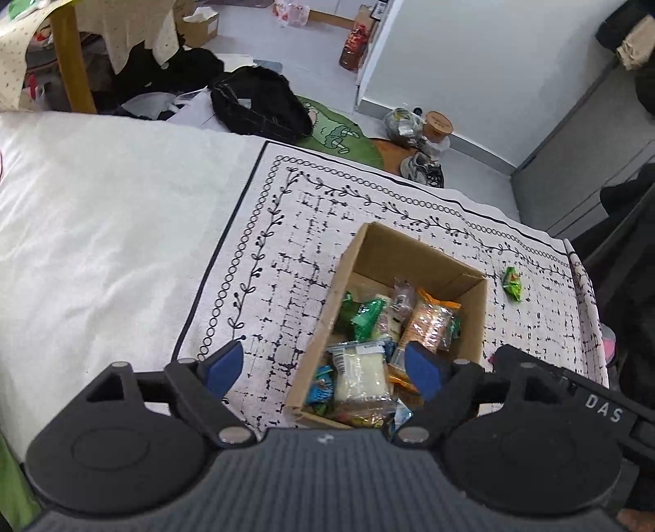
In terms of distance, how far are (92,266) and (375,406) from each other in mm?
362

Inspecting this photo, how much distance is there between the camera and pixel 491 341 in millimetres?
381

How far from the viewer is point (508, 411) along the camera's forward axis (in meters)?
0.06

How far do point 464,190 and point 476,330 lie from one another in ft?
3.69

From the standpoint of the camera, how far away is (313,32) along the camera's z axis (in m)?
1.58

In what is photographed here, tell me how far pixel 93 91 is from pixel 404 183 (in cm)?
128.4

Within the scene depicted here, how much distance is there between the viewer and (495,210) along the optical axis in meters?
0.49

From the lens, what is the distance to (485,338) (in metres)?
0.38

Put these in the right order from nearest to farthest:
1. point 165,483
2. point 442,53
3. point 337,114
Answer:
point 165,483 → point 442,53 → point 337,114

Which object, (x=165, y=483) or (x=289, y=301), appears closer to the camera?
(x=165, y=483)

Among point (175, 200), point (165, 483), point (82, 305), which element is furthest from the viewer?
point (175, 200)

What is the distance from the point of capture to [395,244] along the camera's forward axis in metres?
0.32

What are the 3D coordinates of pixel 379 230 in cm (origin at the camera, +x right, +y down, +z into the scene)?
(5.6, -4.3, 30.9)

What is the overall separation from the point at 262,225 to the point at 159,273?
14.3 centimetres

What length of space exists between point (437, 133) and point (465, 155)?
0.31 meters

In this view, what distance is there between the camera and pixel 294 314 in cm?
33.8

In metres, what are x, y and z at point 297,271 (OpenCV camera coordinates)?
(-0.033, -0.002, 0.363)

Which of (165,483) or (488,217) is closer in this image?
(165,483)

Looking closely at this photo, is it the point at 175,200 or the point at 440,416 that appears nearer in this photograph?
the point at 440,416

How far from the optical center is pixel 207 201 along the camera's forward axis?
382mm

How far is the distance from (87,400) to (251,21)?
2.39 meters

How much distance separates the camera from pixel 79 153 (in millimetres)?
353

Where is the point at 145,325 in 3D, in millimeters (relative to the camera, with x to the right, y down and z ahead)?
(-196, 58, 288)
